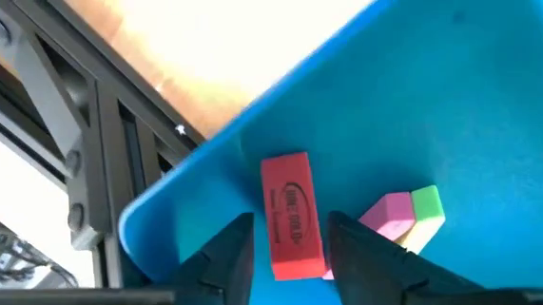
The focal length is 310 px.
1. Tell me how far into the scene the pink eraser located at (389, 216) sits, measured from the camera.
12.3 cm.
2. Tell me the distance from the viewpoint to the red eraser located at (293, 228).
11.2 cm.
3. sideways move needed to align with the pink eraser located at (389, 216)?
Right by 4.2 cm.
